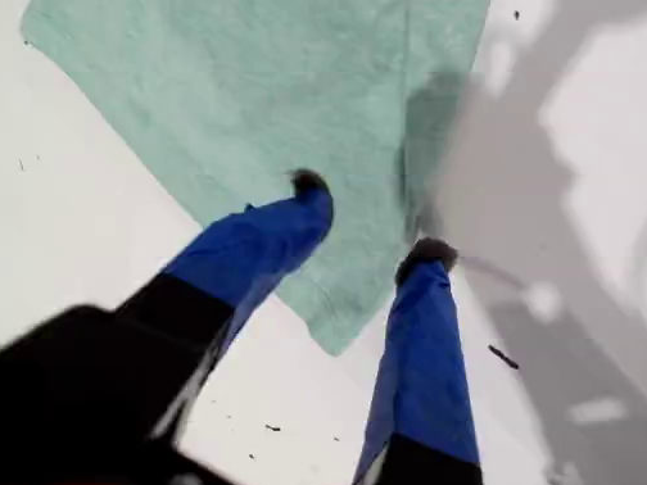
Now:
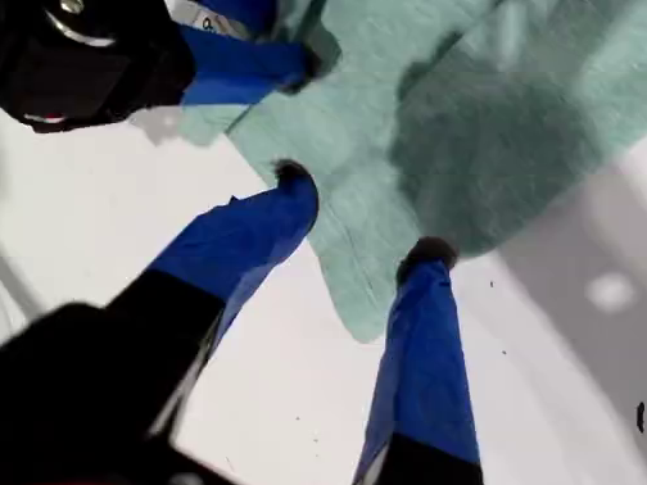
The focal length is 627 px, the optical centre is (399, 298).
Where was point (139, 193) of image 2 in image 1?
[72, 231]
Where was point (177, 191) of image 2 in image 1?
[101, 223]
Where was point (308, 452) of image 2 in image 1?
[221, 426]
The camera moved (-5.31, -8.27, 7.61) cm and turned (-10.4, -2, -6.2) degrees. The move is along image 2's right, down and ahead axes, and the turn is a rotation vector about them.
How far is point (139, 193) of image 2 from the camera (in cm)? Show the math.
In image 1: (72, 231)
Lens distortion: small
Without the rotation = (72, 231) rotated by (10.4, 2, 6.2) degrees = (102, 79)
Shift in y = 79 − 193 = -114 px
Pixels from centre = 79 − 298 = -219 px
Depth = (focal length × move down − pixels from centre × move ahead) ÷ shift = (627 × (-8.27) − (-219) × 7.61) ÷ (-114) = (-5185.29 − (-1666.59)) ÷ (-114) = -3518.7 ÷ (-114) = 30.9 cm
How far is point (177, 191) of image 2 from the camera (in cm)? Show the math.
In image 1: (101, 223)
Lens distortion: small
Without the rotation = (101, 223) rotated by (10.4, 2, 6.2) degrees = (131, 74)
Shift in y = 74 − 191 = -117 px
Pixels from centre = 74 − 298 = -224 px
Depth = (focal length × move down − pixels from centre × move ahead) ÷ shift = (627 × (-8.27) − (-224) × 7.61) ÷ (-117) = (-5185.29 − (-1704.64)) ÷ (-117) = -3480.65 ÷ (-117) = 29.7 cm
